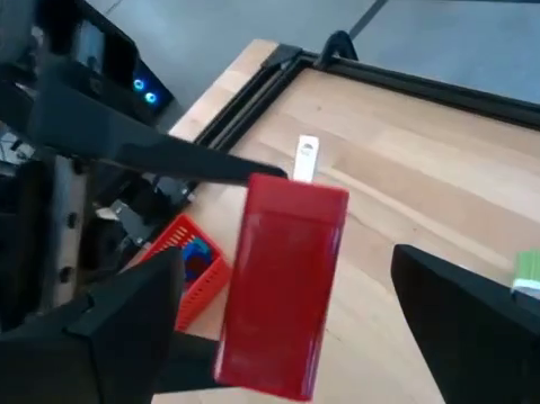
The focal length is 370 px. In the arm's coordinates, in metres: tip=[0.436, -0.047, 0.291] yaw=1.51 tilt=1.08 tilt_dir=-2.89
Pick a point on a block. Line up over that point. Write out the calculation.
Block: at (282, 285)
Spot straight below the gripper: (292, 262)
Error right in the picture ~ 0.002 m
Error up in the picture ~ -0.012 m
Picture right, in the arm's axes = (cos(yaw), sin(yaw)) = (cos(1.51), sin(1.51)) = (0.061, 0.998)
Picture up, in the arm's axes = (-sin(yaw), cos(yaw)) = (-0.998, 0.061)
Move = error right * picture right + error up * picture up = 0.002 * (0.061, 0.998) + (-0.012) * (-0.998, 0.061) = (0.012, 0.001) m
Target = tip + move = (0.436, -0.047) + (0.012, 0.001) = (0.448, -0.046) m
Distance to move = sqrt(0.012**2 + 0.001**2) = 0.012 m
Lined up to begin with (within 0.02 m)? 0.012 < 0.02, so yes
